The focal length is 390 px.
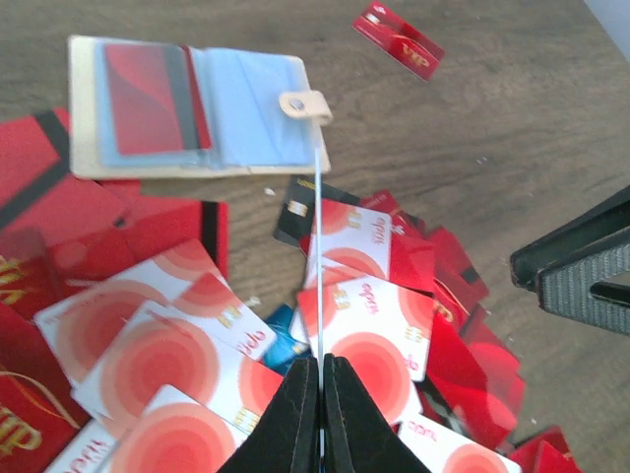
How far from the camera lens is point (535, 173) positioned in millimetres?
354

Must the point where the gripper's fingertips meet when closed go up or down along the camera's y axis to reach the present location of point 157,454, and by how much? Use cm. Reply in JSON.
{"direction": "down", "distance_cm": 6.2}

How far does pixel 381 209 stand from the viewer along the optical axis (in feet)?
0.911

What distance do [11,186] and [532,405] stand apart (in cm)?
34.8

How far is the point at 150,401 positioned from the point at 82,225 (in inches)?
3.97

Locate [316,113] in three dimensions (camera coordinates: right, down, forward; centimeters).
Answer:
(-0.2, -8.7, 26.7)

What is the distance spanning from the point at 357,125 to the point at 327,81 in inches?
1.78

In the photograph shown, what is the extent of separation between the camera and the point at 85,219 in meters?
0.209

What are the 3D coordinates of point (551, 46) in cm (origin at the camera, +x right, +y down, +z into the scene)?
(27.3, -22.6, 44.7)

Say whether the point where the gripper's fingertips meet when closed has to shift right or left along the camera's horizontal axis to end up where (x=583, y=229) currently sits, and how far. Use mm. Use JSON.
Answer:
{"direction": "right", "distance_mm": 108}

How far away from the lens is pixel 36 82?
23.2cm

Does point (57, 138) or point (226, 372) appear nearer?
point (226, 372)

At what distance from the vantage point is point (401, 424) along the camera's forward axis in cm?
21.8

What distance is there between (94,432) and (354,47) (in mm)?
330

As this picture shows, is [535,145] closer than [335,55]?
No

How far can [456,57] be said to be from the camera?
379mm

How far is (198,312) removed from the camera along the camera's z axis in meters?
0.205

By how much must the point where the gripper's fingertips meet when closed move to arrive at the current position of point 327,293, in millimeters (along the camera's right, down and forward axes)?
(4, -2, 142)

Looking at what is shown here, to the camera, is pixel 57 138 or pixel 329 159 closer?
pixel 57 138

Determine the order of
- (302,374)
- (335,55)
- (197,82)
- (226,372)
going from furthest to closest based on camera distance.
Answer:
(335,55) → (197,82) → (226,372) → (302,374)

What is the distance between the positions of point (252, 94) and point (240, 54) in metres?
0.036

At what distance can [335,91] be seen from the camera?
1.014ft

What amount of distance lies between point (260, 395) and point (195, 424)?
3.4 cm

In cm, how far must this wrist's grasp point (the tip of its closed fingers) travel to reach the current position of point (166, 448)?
12.2

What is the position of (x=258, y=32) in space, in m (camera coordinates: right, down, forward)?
(-0.048, -0.166, 0.305)

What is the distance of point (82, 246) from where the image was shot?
0.203 m

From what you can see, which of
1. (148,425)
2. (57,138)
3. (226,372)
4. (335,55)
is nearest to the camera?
(148,425)
